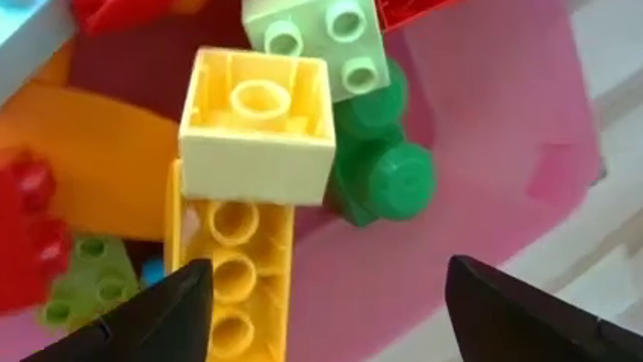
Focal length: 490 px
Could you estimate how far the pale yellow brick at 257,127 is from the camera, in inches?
It's roughly 4.1 in from the lens.
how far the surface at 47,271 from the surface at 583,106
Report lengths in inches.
Roughly 6.0 in in a straight line.
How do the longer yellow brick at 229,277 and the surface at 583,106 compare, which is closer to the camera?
Looks like the longer yellow brick at 229,277.
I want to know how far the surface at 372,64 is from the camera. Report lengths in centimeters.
Approximately 13.2 cm.
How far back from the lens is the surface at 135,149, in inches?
Estimated at 5.2 in.
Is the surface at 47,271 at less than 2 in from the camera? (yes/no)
No.
